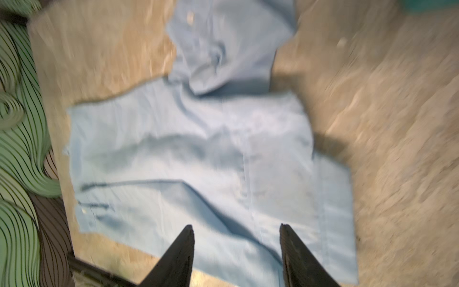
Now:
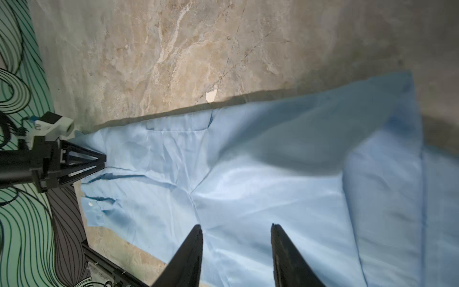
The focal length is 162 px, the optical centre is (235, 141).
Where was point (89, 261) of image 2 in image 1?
[74, 272]
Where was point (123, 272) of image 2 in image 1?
[110, 275]
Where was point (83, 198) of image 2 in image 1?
[77, 207]
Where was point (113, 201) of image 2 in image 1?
[107, 206]
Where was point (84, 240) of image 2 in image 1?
[70, 252]
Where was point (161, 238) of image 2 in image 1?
[149, 233]
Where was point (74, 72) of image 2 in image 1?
[72, 94]
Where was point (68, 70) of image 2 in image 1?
[66, 92]
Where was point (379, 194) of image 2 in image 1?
[290, 175]
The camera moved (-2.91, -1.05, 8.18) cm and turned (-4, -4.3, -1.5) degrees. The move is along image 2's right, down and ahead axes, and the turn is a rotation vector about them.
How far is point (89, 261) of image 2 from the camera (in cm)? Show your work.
Match in image 1: (74, 272)
Lens distortion: small, but non-square pixels can throw off triangulation
Depth by eye: about 55.6 cm
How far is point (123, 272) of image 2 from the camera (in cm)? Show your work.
Match in image 1: (110, 275)
Lens distortion: small, but non-square pixels can throw off triangulation
Depth by eye: about 44.5 cm
